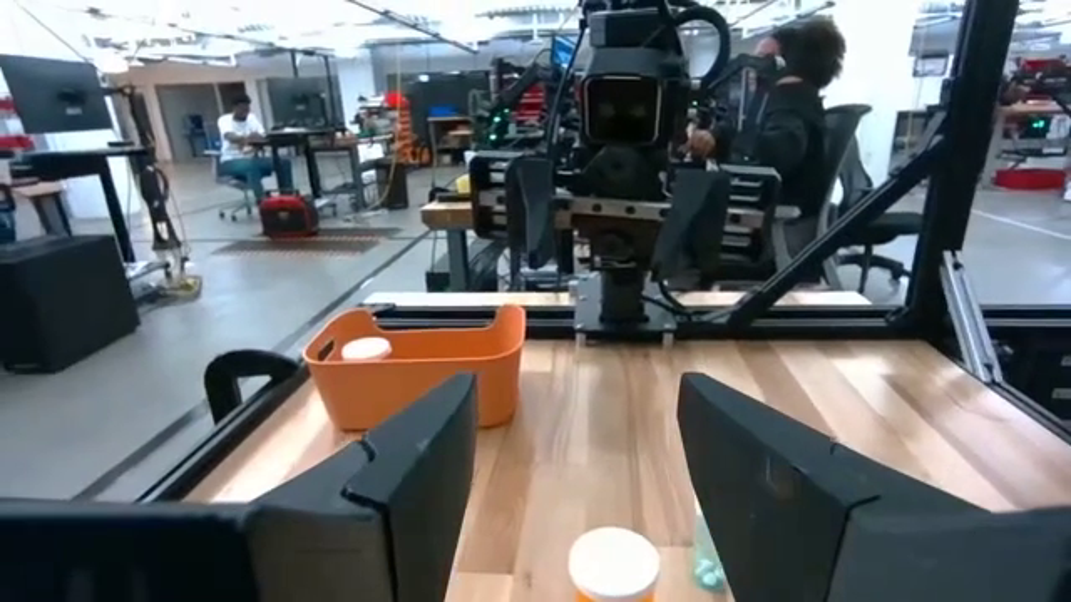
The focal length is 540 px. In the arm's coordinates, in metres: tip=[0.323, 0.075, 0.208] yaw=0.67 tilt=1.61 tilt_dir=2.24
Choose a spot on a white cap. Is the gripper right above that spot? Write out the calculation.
White cap: at (614, 561)
Where the gripper would land: below the picture
Offset right in the picture ≈ 0.019 m
Offset up in the picture ≈ 0.121 m
Picture right, in the arm's axes = (cos(yaw), sin(yaw)) = (cos(0.67), sin(0.67)) = (0.784, 0.621)
Picture up, in the arm's axes = (-sin(yaw), cos(yaw)) = (-0.621, 0.784)
Move = offset right · picture right + offset up · picture up = 0.019 · (0.784, 0.621) + 0.121 · (-0.621, 0.784) = (-0.060, 0.107) m
Target = tip + move = (0.323, 0.075) + (-0.060, 0.107) = (0.263, 0.182) m
Distance to move = √((-0.060)² + 0.107²) = 0.123 m
Lined up (within 0.02 m)? 0.123 ≥ 0.02, so no
